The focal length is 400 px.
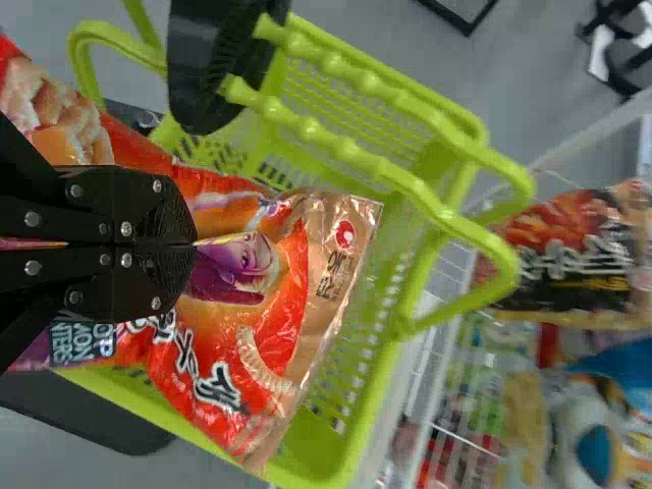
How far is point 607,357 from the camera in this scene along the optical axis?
463mm

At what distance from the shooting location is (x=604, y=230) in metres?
0.447

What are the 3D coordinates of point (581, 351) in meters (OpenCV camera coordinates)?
(0.328, 0.144, 0.521)

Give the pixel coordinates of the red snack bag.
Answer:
[245, 336]

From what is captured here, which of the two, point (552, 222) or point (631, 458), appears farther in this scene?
point (552, 222)

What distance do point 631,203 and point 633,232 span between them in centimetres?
4.1

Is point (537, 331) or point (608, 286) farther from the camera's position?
point (537, 331)

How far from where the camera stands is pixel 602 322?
469mm

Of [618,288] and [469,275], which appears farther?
[469,275]

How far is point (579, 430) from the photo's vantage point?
1.394 feet

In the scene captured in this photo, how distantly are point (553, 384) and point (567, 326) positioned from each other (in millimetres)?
83

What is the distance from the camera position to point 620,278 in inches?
16.38

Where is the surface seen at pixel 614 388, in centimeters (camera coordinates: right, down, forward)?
(30.2, 15.6, 42.3)

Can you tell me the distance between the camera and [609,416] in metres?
0.412

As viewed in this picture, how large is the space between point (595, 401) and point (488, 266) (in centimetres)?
19.0

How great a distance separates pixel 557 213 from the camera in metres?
0.485

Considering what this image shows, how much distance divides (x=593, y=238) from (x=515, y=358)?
0.344 m

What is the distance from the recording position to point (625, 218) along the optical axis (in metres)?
0.443
